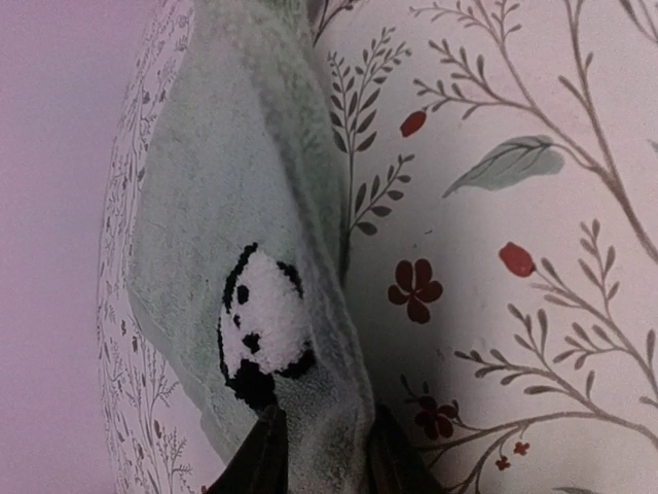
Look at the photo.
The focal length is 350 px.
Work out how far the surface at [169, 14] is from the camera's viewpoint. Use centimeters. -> Roughly 32.2 centimeters.
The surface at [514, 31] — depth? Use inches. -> Roughly 3.0 inches.
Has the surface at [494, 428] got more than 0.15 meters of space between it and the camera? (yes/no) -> No.
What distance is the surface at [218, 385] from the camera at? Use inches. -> Roughly 6.1 inches.
